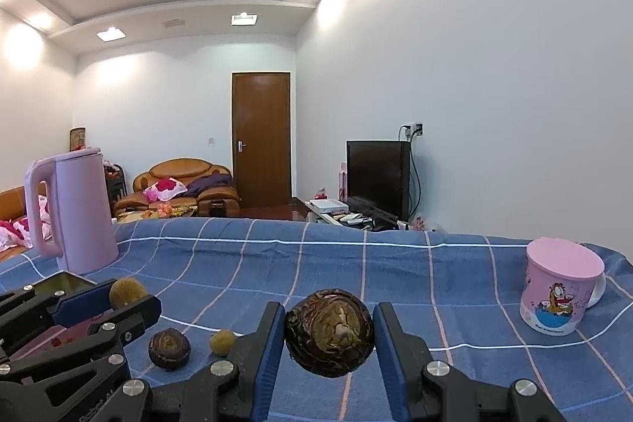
[INFO] the bigger dark mottled fruit at x=329, y=338 ↔ the pink cartoon mug at x=561, y=287 distance: 0.272 meters.
[INFO] closer one (the bigger dark mottled fruit at x=329, y=338, the pink cartoon mug): The bigger dark mottled fruit.
[INFO] grip width for the bigger dark mottled fruit at x=329, y=338: 0.035 meters.
[INFO] distance from camera to the small yellow-brown fruit at x=223, y=341: 0.250 meters.
